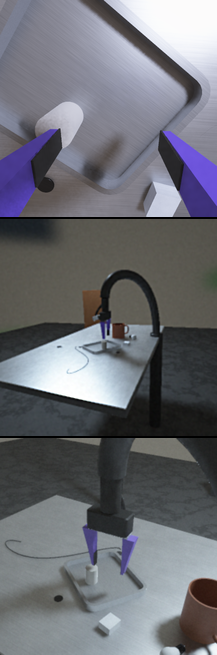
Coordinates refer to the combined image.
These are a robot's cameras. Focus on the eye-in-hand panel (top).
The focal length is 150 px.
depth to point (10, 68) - 6.1 inches
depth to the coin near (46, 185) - 7.7 inches
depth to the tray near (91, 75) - 6.1 inches
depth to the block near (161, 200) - 6.9 inches
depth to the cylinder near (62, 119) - 4.8 inches
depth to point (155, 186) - 7.2 inches
